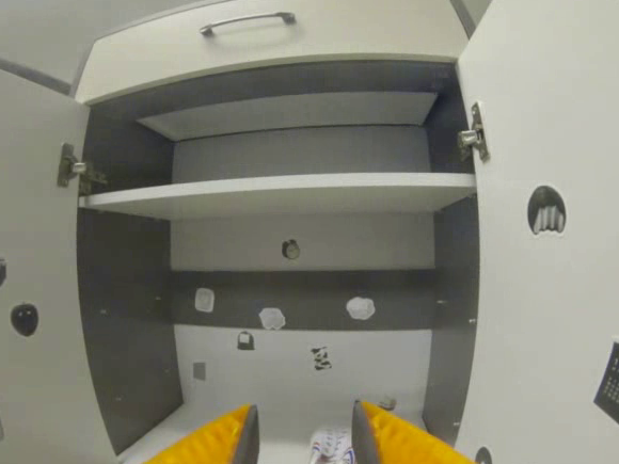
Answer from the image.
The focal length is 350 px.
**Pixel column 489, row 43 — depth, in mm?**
234 millimeters.

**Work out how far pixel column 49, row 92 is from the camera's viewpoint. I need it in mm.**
302 millimeters.

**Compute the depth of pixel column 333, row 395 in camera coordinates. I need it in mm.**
582 millimeters.

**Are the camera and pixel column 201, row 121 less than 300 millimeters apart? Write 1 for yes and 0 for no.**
0

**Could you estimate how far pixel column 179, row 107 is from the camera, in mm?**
469 millimeters.

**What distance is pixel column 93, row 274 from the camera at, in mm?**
411 millimeters.

